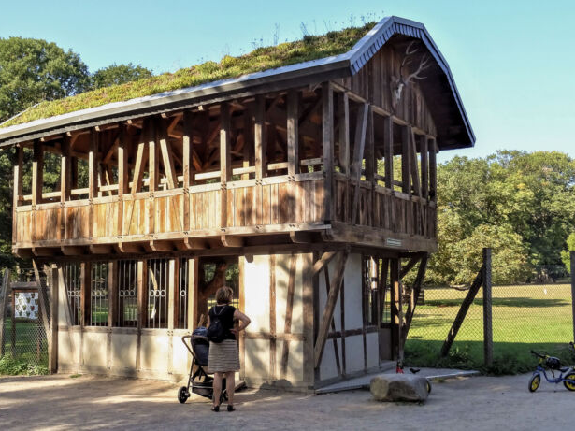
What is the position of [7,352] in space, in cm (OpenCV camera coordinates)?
(-701, 345, 1646)

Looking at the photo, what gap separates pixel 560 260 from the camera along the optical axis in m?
69.9

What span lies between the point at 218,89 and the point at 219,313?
432cm

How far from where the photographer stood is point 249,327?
13131 mm

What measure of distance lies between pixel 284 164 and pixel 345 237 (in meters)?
1.83

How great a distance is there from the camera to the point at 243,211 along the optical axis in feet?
40.3

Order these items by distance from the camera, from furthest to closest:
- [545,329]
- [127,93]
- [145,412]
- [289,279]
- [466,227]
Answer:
[466,227]
[545,329]
[127,93]
[289,279]
[145,412]

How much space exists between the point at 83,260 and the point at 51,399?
4.52m

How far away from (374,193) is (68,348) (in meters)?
8.39

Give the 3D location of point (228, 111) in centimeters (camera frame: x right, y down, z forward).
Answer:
(-117, -206, 1309)

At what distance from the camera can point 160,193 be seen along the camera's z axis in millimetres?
13767

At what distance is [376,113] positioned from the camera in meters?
14.3

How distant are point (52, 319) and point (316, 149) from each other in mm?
8021

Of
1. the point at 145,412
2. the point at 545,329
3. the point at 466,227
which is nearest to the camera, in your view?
the point at 145,412

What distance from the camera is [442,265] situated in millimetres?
39423

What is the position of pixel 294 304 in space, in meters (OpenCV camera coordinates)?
(0.14, 1.69, 12.55)

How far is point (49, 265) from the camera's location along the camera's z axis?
54.5 ft

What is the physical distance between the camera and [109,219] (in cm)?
1457

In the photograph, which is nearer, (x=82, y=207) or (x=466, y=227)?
(x=82, y=207)

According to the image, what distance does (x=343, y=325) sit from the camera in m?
13.7

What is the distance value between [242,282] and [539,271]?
12501mm

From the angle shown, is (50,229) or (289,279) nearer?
(289,279)

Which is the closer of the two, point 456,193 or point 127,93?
point 127,93
